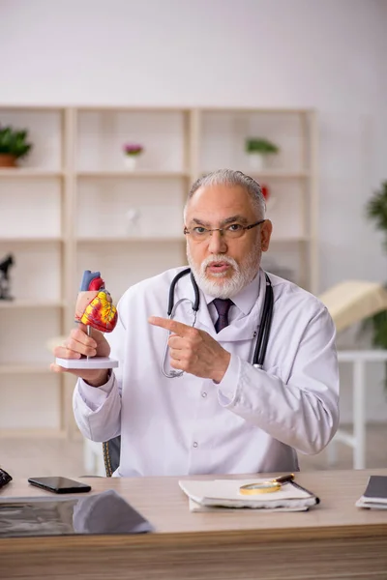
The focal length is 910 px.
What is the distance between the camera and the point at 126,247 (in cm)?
645

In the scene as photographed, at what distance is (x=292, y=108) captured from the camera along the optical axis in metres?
6.25

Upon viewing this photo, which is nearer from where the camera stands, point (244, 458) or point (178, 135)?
point (244, 458)

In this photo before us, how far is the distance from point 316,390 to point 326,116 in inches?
190

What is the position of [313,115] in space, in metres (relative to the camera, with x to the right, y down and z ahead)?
(0.84, -1.21, 6.31)

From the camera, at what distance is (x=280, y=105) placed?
6.51 m

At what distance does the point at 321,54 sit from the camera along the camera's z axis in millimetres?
6543

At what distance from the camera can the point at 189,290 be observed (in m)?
2.24

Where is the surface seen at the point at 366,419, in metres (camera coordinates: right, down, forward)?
(1.27, 0.95, 6.65)

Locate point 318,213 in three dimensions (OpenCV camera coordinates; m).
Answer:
(0.91, -0.56, 6.62)

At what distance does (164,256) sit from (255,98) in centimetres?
131

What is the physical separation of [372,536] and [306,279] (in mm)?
5033

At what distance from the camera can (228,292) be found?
2.15 m

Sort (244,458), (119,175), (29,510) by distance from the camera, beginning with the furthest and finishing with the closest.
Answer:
(119,175), (244,458), (29,510)

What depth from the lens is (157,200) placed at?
6453mm

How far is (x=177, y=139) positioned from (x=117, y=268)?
101cm

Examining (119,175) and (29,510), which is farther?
(119,175)

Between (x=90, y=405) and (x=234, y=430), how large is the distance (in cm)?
33

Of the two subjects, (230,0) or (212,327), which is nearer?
(212,327)

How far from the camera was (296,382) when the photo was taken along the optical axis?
6.71 feet

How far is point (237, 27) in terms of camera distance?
6.45 metres

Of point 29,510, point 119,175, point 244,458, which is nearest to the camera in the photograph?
point 29,510

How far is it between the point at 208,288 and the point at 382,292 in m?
2.94
